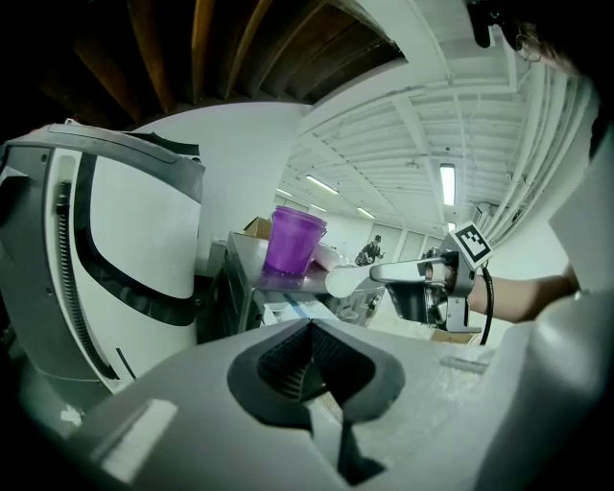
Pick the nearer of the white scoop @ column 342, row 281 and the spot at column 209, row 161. The white scoop @ column 342, row 281.
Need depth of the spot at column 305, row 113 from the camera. Approx. 147.3 centimetres.
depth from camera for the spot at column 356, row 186 Approx. 368.1 centimetres.
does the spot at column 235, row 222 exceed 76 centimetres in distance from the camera Yes.
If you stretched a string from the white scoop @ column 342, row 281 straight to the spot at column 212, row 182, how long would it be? Approx. 157.7 centimetres.
